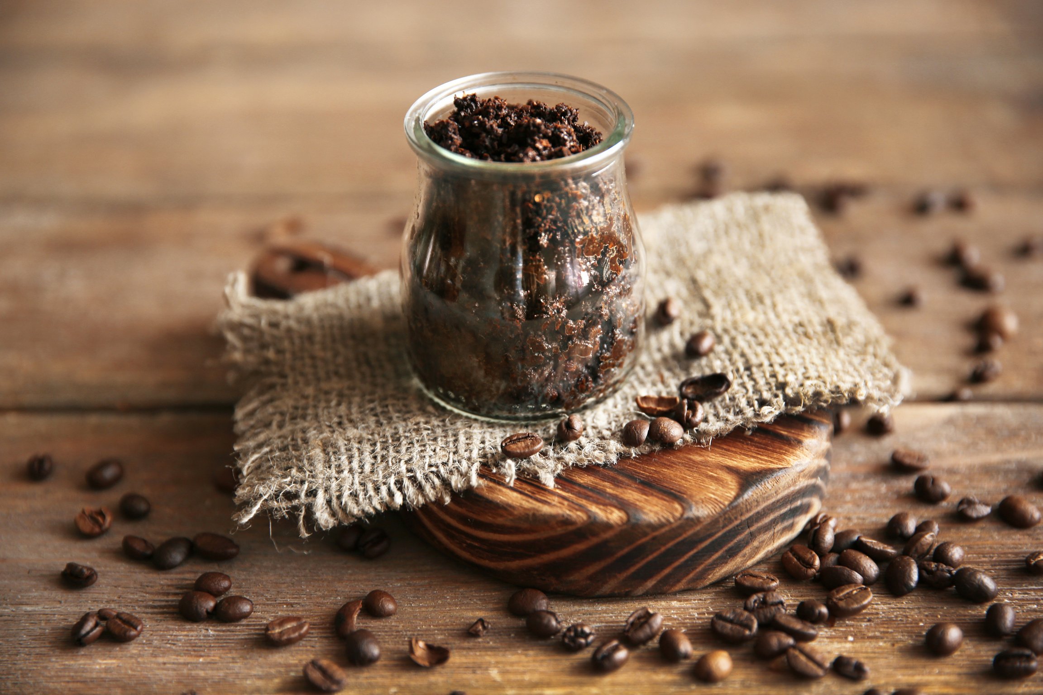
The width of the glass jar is 6.2 centimetres.
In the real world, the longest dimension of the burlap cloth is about 18.1 centimetres.
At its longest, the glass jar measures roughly 8.8 centimetres.
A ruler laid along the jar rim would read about 5.9 centimetres.
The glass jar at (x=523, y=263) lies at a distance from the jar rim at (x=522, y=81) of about 6.3 centimetres.
